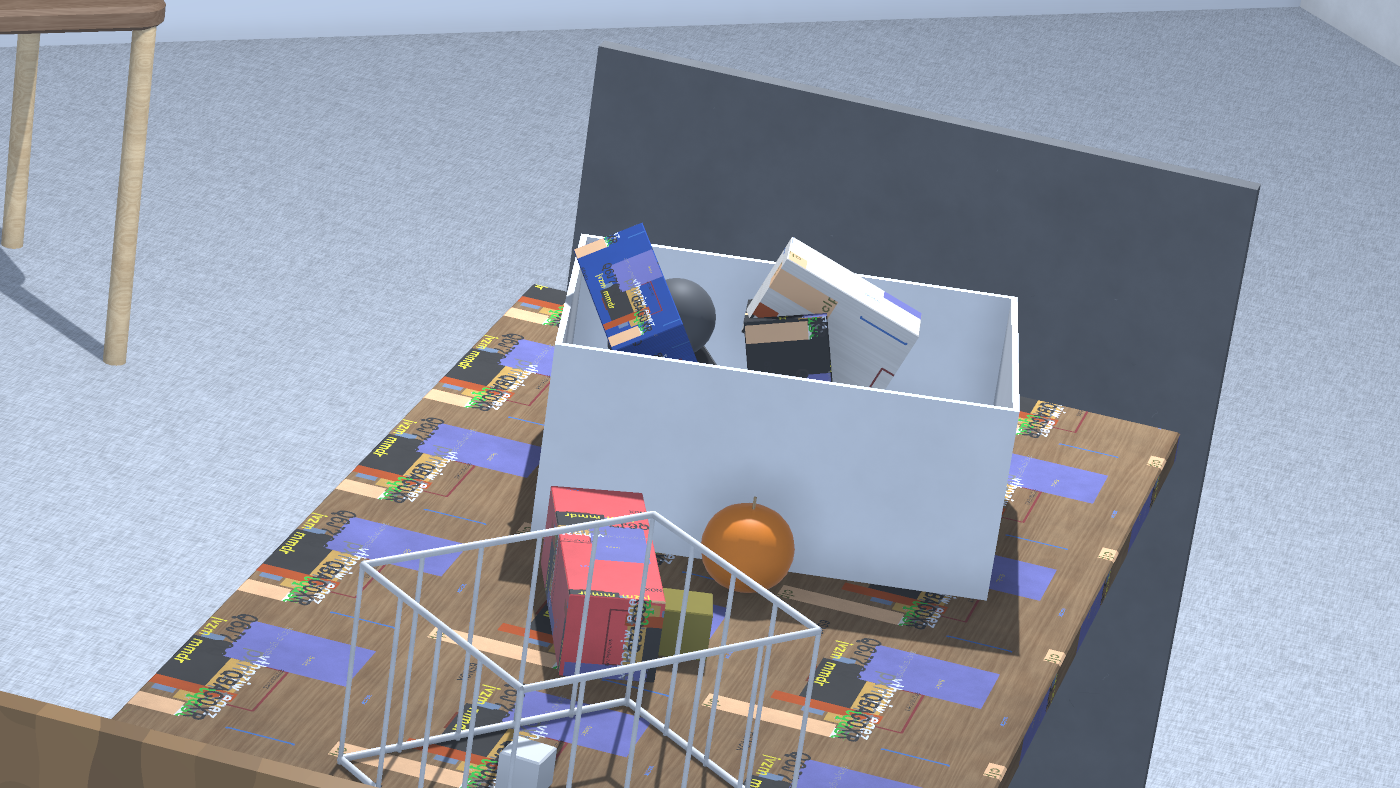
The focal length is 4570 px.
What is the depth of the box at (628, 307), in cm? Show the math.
Actual size ≈ 6.1 cm
Opposite edges: (600, 318), (669, 292)
Size in pixels = √((669 - 600)² + (318 - 292)²) = 74 px
Depth = focal length · actual size / size in pixels = 4570 · 6.1 / 74 = 376.7 cm
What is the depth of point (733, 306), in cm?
395.5
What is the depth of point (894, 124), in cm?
431.1
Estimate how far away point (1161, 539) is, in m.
4.38
